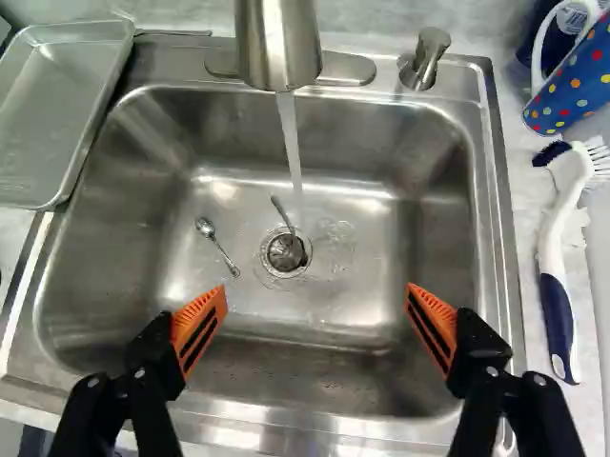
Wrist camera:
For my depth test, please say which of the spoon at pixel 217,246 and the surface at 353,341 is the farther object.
The spoon at pixel 217,246.
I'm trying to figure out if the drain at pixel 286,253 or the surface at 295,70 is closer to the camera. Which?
The surface at 295,70.
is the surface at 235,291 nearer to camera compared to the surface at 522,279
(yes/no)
No.
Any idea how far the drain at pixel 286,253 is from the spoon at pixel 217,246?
0.151 m.
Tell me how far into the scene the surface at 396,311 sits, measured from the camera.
0.441 m.
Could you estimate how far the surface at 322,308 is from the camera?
0.463 m.
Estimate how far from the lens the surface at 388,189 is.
0.488 m.
